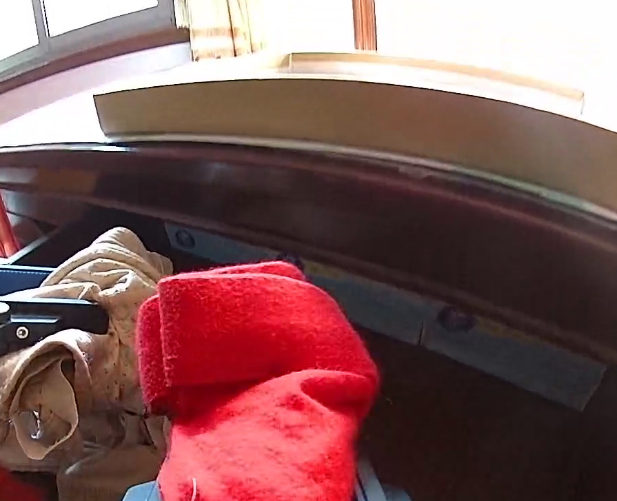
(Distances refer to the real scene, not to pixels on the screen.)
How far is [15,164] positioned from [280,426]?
0.314 metres

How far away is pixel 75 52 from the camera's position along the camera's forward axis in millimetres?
1132

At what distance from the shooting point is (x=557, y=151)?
0.377 ft

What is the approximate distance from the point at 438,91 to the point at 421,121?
1.3cm

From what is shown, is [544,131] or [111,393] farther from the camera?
[111,393]

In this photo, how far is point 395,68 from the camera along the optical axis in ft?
1.130

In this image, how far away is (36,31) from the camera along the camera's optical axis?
1188 mm

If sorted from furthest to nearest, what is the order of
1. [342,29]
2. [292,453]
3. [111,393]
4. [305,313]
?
1. [342,29]
2. [111,393]
3. [305,313]
4. [292,453]

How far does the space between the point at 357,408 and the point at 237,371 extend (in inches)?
1.20

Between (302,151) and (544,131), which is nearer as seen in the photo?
(544,131)

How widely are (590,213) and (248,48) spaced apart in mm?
1122

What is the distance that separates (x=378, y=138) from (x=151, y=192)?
118mm

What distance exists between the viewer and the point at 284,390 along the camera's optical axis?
9.2cm

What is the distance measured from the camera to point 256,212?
175 mm

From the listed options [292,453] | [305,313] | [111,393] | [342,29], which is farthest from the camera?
[342,29]

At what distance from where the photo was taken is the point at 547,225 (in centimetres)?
11.3

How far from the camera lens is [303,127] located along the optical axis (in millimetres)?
159

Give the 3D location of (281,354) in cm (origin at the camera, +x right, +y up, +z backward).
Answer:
(-0.6, -2.5, -9.9)

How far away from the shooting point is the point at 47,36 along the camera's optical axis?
1.177 metres

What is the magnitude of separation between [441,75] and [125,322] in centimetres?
30.7

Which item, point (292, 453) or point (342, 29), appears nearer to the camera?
point (292, 453)

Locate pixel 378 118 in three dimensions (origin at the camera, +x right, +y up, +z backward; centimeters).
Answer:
(2.5, 4.7, -14.2)

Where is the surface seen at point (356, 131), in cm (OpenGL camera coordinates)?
(1.8, 4.4, -14.9)
